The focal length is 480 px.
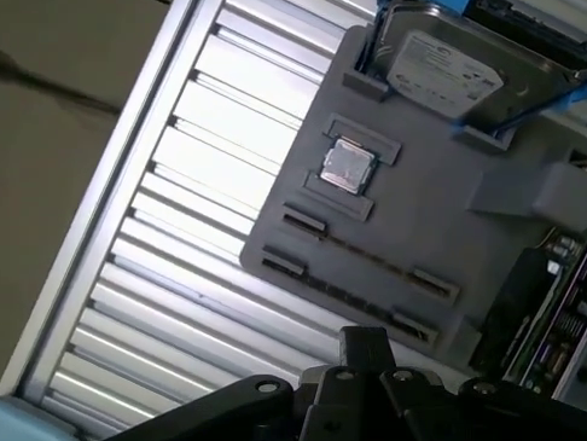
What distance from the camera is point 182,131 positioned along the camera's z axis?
1.251 ft

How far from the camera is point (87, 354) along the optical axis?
0.395 meters

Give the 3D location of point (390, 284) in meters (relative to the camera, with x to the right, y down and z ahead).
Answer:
(0.075, 0.049, 0.366)

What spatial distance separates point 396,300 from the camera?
1.200 ft

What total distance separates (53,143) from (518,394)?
1255 millimetres

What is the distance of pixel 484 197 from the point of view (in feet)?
1.096

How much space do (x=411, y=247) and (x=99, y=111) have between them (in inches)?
39.63

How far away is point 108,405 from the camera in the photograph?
39.5 centimetres

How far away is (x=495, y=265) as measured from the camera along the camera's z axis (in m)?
0.360

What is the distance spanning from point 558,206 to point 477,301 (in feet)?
0.510

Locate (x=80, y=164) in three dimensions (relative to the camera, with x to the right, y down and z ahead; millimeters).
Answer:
(-506, -133, 1169)

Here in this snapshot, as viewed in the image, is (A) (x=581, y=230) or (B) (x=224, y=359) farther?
(B) (x=224, y=359)

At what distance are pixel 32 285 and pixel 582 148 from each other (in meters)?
1.226

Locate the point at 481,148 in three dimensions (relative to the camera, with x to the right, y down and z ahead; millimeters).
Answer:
(139, -54, 343)

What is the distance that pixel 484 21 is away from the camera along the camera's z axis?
0.693 feet

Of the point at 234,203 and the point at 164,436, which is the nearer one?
the point at 164,436

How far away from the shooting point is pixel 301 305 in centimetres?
37.9

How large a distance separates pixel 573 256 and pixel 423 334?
4.76 inches

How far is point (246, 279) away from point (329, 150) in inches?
4.74

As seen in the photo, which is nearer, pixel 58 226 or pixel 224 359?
pixel 224 359

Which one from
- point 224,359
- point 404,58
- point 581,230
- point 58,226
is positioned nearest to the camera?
point 581,230

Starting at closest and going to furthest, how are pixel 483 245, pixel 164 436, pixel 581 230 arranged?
pixel 164 436 → pixel 581 230 → pixel 483 245

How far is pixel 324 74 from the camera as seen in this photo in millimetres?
367
